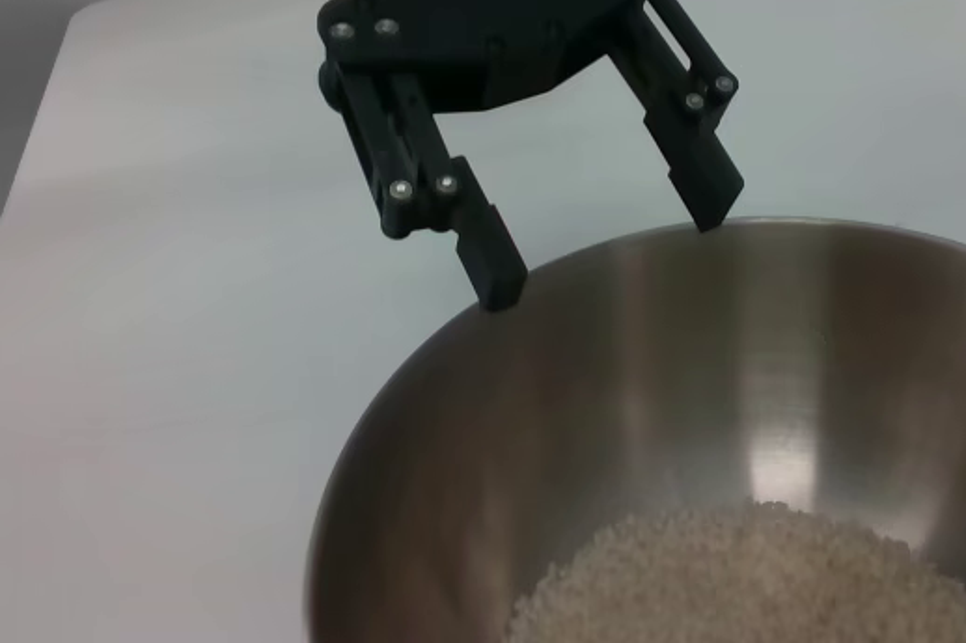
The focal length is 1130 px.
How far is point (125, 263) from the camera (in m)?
0.506
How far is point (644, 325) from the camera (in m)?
0.369
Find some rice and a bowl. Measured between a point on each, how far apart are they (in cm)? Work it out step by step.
Rice: pixel (746, 578), depth ≈ 33.8 cm
Bowl: pixel (931, 347), depth ≈ 35.3 cm
Offset across the image ≈ 8.9 cm
Depth offset = 35.3 - 33.8 = 1.5 cm
Total distance = √(offset across the image² + depth offset²) = √(8.9² + 1.5²) = 9.0 cm
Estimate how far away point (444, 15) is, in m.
0.268
